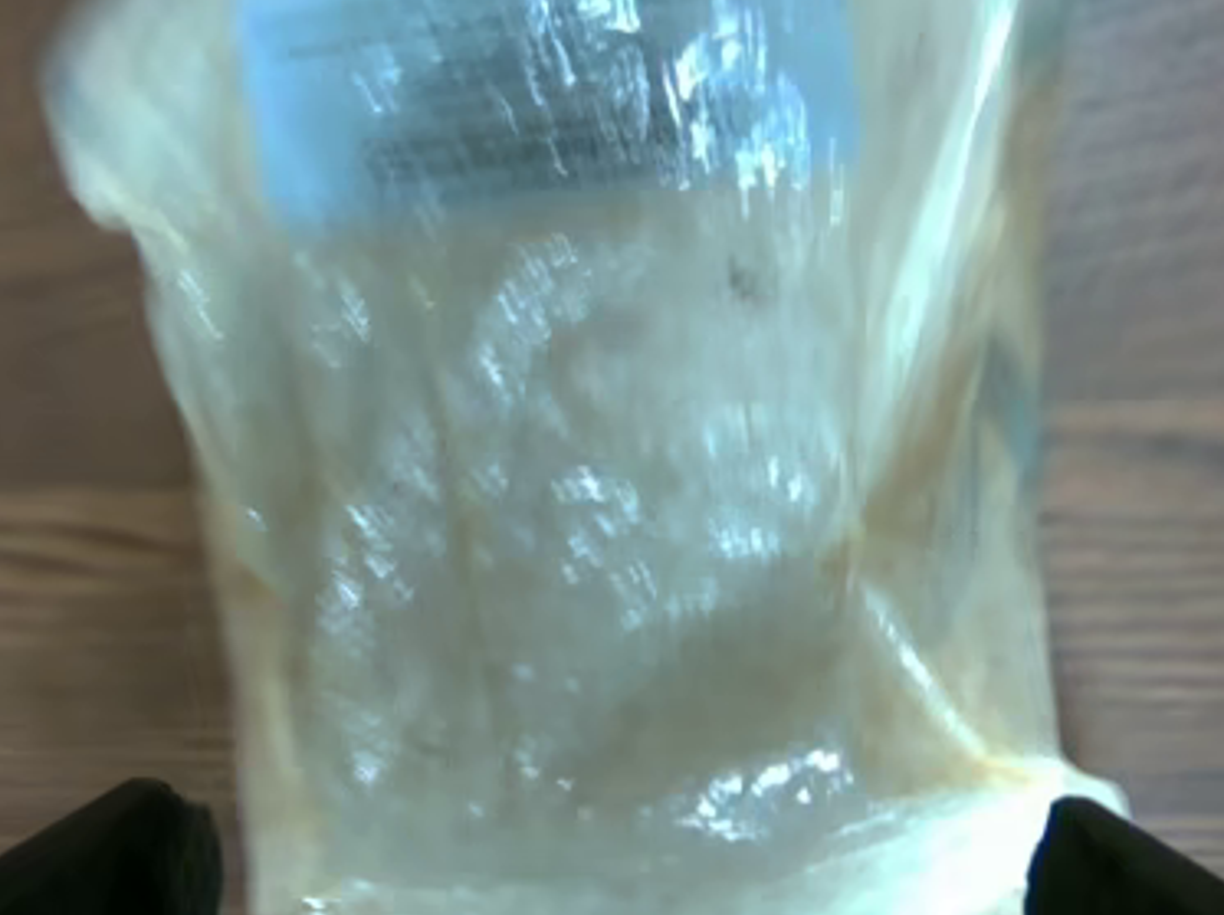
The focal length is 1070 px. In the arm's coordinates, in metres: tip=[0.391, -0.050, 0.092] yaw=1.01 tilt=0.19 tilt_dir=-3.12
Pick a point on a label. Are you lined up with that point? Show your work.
Label: pixel (484, 70)
Spot straight below the gripper: (649, 568)
Gap right in the picture ≈ -0.022 m
Gap up in the picture ≈ 0.069 m
Picture right, in the arm's axes = (cos(yaw), sin(yaw)) = (cos(1.01), sin(1.01)) = (0.532, 0.847)
Picture up, in the arm's axes = (-sin(yaw), cos(yaw)) = (-0.847, 0.532)
Move = gap right × picture right + gap up × picture up = -0.022 × (0.532, 0.847) + 0.069 × (-0.847, 0.532) = (-0.070, 0.018) m
New position = tip + move = (0.391, -0.050) + (-0.070, 0.018) = (0.321, -0.032) m
Length of the move = √((-0.070)² + 0.018²) = 0.072 m
Lined up (within 0.02 m)? 0.072 ≥ 0.02, so no
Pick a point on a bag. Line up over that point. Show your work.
Bag: pixel (556, 152)
Spot straight below the gripper: (649, 568)
Gap right in the picture ≈ -0.013 m
Gap up in the picture ≈ 0.059 m
Picture right, in the arm's axes = (cos(yaw), sin(yaw)) = (cos(1.01), sin(1.01)) = (0.532, 0.847)
Picture up, in the arm's axes = (-sin(yaw), cos(yaw)) = (-0.847, 0.532)
Move = gap right × picture right + gap up × picture up = -0.013 × (0.532, 0.847) + 0.059 × (-0.847, 0.532) = (-0.057, 0.020) m
New position = tip + move = (0.391, -0.050) + (-0.057, 0.020) = (0.334, -0.030) m
Length of the move = √((-0.057)² + 0.020²) = 0.060 m
Lined up before moving (within 0.02 m)? 0.060 ≥ 0.02, so no
